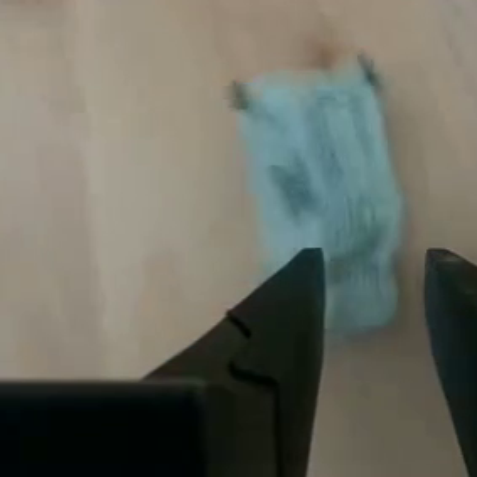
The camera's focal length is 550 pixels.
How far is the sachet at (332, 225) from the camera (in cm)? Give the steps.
True size ≈ 6.0 cm
Edge pixels: (301, 69), (354, 334)
Size in pixels = √((354 − 301)² + (334 − 69)²) = 270 px
Distance from the camera = focal length × true size ÷ size in pixels = 550 × 6.0 ÷ 270 = 12.2 cm
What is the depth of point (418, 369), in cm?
10.7
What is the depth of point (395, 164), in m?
0.12
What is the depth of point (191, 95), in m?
0.14
